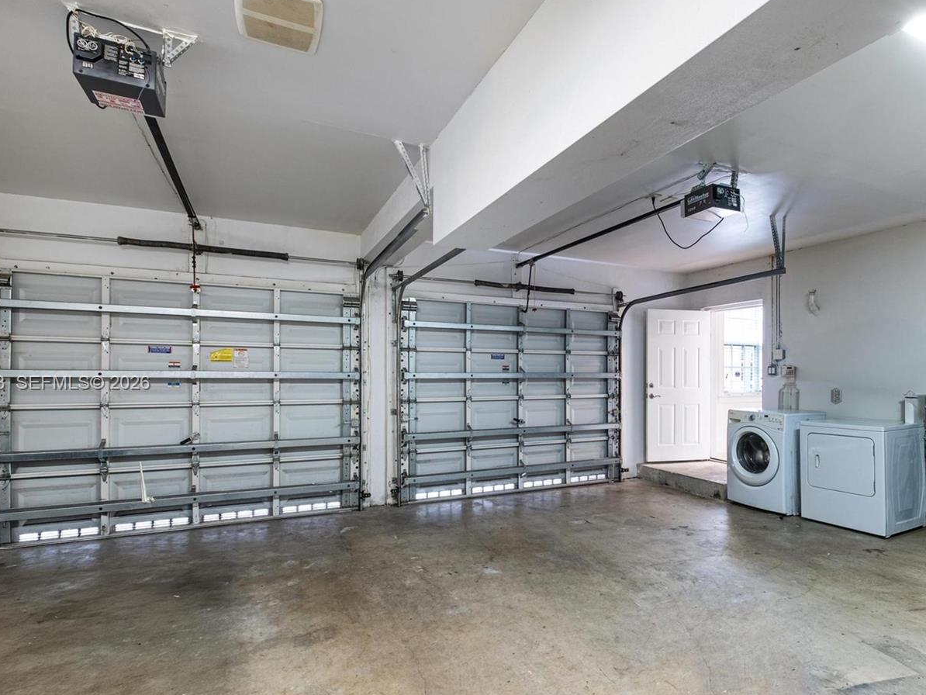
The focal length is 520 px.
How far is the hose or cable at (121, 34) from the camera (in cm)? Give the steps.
Opposite edges: (67, 38), (150, 44)
Physical span ≈ 33.3 cm
Span in the image = √((150 − 67)² + (44 − 38)²) = 83 px
Distance from the camera = focal length × physical span / span in the image = 520 × 33.3 / 83 = 208.6 cm
